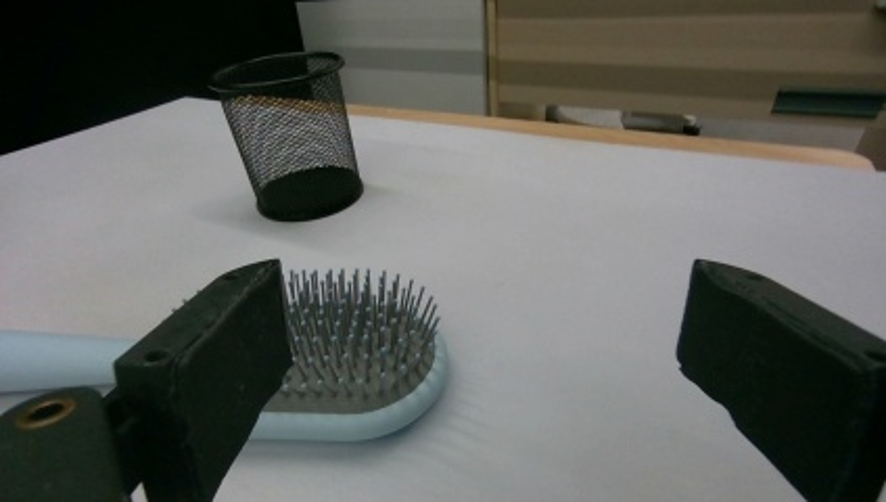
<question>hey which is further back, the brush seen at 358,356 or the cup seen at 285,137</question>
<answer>cup</answer>
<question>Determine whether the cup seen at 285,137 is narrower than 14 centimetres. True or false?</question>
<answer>True.</answer>
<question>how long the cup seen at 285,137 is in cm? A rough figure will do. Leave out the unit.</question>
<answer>13</answer>
